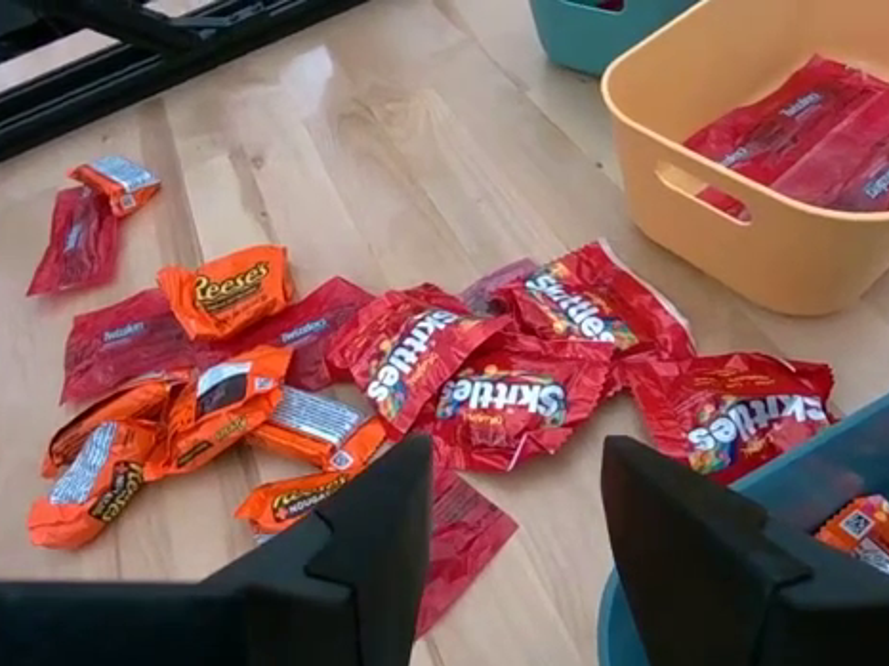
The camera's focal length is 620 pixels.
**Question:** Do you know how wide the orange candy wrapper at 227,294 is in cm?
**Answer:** 6.3 cm

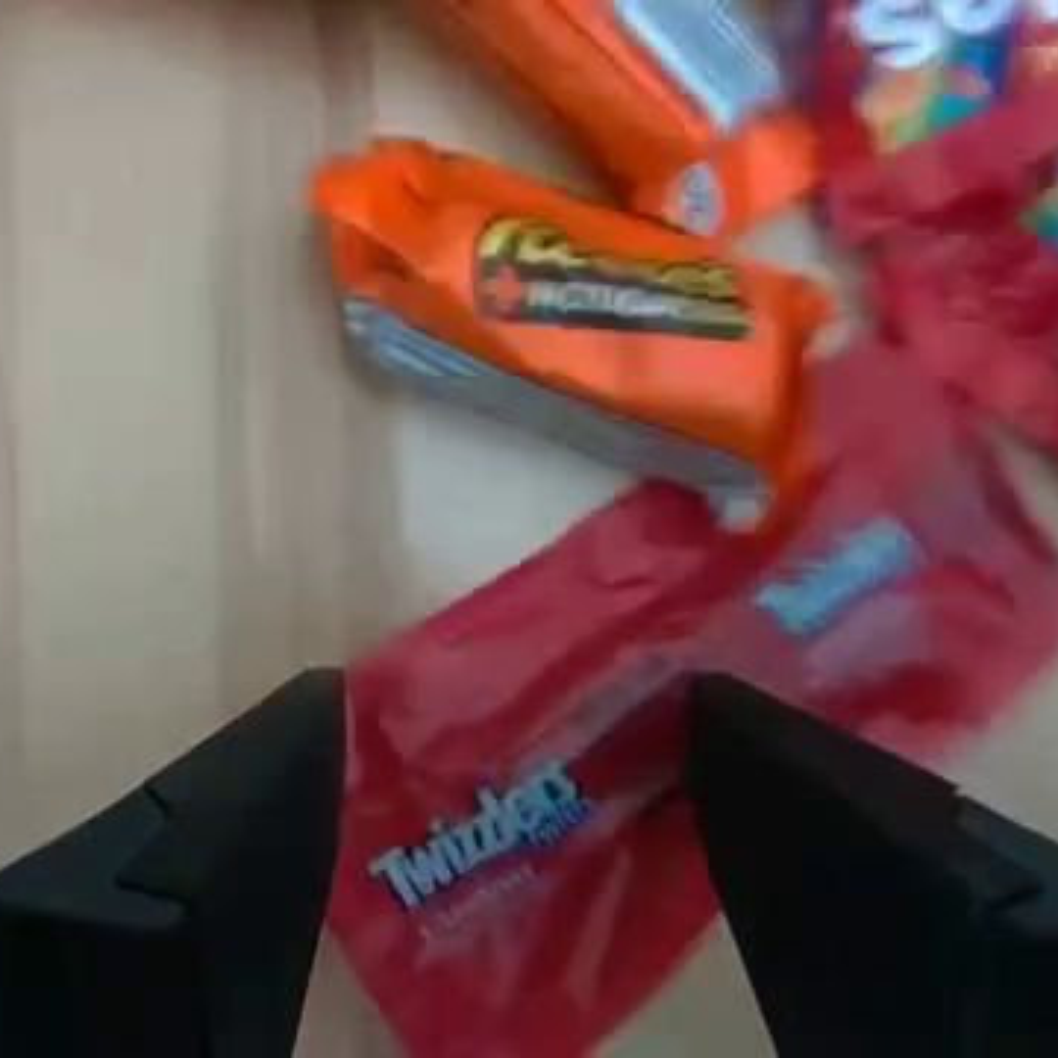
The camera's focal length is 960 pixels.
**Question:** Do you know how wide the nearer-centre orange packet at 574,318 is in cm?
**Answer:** 2.8 cm

